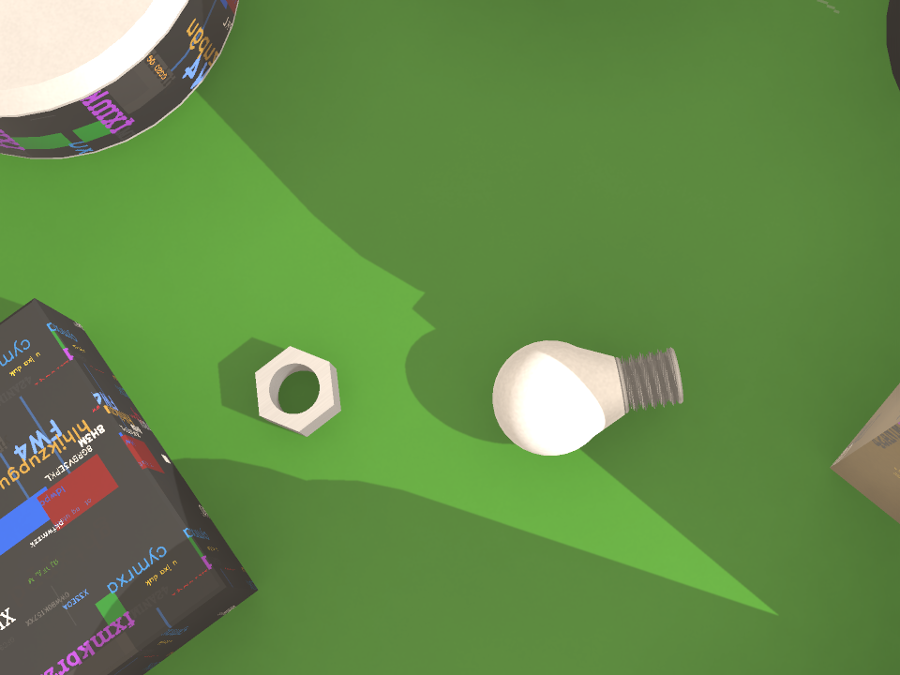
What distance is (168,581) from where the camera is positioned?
0.863 ft

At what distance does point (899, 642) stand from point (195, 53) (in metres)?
0.192

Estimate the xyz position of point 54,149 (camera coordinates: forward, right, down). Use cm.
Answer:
(30.3, -8.8, -4.2)

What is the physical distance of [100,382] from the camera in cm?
28.2

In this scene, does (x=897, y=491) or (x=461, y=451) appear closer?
(x=897, y=491)

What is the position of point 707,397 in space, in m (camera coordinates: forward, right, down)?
(0.287, 0.054, 0.013)

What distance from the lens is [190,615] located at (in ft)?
0.867

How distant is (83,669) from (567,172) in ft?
0.472

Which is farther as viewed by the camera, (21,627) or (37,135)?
(37,135)

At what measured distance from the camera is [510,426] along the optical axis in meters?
0.272

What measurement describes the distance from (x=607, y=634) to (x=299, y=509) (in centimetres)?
7.0

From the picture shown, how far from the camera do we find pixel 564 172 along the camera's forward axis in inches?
11.81

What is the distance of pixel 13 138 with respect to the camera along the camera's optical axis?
0.971 ft

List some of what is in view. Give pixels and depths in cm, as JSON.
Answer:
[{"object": "nut", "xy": [275, 379], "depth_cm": 29.1}]

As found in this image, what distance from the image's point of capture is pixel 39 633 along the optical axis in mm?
264

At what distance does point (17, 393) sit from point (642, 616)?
134 millimetres

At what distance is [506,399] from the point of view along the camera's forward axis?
27.1 centimetres
